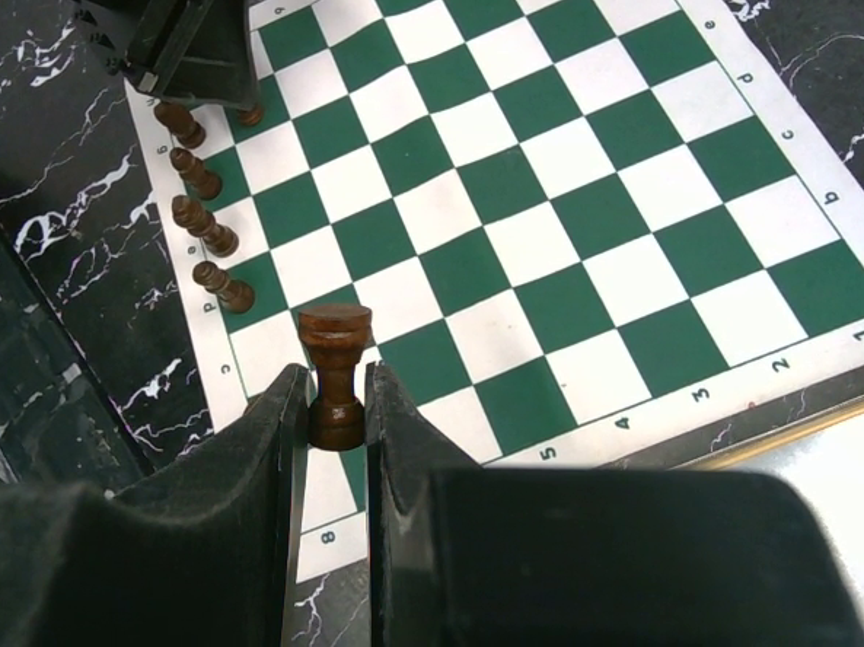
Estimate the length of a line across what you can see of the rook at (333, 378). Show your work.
Actual size ≈ 3.3 cm
Edge pixels: (333, 303), (333, 451)
Size in pixels = 451 - 303 = 148 px
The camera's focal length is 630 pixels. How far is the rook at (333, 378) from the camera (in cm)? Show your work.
Depth = focal length * actual size / size in pixels = 630 * 3.3 / 148 = 14.0 cm
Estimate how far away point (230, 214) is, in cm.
36.4
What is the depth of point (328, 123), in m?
0.367
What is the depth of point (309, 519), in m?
0.306
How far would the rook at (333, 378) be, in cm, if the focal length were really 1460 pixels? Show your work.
Depth = focal length * actual size / size in pixels = 1460 * 3.3 / 148 = 32.6 cm
